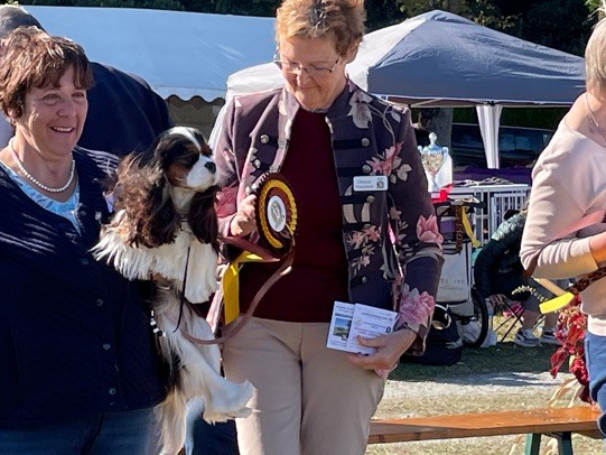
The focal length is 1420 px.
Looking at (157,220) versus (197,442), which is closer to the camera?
(157,220)

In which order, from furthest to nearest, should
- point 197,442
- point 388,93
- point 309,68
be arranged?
point 388,93
point 197,442
point 309,68

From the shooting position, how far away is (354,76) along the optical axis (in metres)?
13.6

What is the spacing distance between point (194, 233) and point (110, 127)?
3.53ft

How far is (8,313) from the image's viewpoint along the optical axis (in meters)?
2.87

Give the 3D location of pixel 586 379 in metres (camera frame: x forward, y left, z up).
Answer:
(4.89, -0.97, -0.52)

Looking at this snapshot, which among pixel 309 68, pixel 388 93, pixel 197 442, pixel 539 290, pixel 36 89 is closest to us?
pixel 36 89

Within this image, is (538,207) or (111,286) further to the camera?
(538,207)

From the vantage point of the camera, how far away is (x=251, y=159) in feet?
11.6

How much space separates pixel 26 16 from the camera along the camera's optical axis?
4125 mm

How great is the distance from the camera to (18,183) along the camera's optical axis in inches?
116

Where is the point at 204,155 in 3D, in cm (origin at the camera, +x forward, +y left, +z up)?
(303, 21, 15)

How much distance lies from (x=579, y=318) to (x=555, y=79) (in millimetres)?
9621

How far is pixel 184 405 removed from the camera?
318 cm

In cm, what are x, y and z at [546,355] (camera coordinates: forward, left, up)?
(1050, -179, -95)

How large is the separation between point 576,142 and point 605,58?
22 centimetres

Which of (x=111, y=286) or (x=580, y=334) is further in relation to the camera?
(x=580, y=334)

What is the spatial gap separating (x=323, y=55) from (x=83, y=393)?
3.50ft

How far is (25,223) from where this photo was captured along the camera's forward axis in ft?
9.50

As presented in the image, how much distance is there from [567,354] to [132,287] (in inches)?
95.3

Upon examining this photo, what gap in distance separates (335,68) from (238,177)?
1.22 feet

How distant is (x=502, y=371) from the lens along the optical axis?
383 inches

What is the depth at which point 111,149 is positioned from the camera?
4.03m
